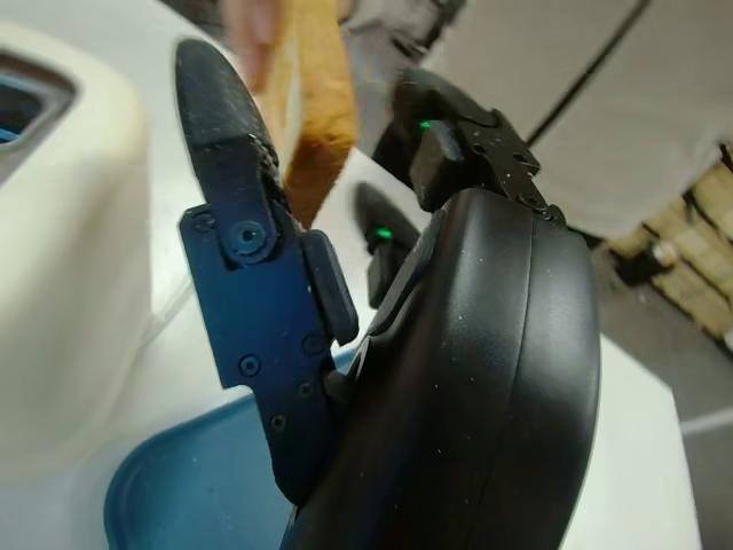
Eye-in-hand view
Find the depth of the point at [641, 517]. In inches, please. 15.3 in
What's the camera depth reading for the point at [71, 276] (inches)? 3.6 in
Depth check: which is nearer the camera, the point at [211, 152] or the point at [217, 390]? the point at [211, 152]
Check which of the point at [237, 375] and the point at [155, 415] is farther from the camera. the point at [155, 415]
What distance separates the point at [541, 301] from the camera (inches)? 2.7 in
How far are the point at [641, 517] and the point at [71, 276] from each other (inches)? 23.1 in
